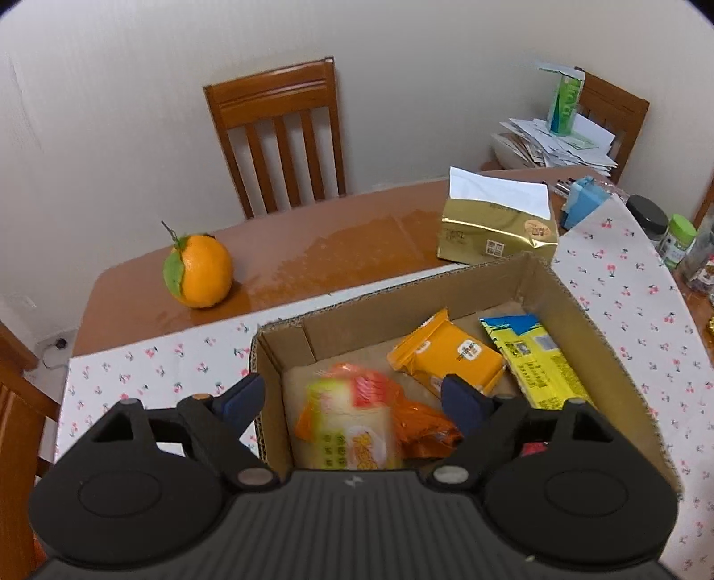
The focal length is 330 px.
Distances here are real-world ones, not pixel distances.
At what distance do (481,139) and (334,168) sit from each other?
611 millimetres

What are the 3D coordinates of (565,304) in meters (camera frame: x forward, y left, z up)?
(0.234, -0.175, -0.004)

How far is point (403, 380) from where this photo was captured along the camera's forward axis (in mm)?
264

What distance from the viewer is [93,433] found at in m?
0.064

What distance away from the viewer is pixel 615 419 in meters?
0.184

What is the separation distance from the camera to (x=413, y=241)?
40.0cm

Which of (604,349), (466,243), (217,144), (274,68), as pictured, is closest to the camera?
(604,349)

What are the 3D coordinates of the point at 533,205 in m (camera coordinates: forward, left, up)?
(0.329, -0.206, 0.108)

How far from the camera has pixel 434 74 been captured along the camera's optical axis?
90.4 centimetres

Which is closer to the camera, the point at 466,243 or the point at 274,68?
the point at 466,243

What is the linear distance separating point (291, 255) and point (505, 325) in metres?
0.259

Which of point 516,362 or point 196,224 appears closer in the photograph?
point 516,362

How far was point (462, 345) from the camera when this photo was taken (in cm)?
24.8

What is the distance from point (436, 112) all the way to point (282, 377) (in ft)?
3.604

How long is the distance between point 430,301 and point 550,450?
21.4 centimetres

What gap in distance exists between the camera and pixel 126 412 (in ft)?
0.252

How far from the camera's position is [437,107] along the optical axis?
99.7 cm

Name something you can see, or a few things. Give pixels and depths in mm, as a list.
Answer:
- cardboard box (576, 308): 222 mm
- blurred yellow snack packet (346, 428): 204 mm
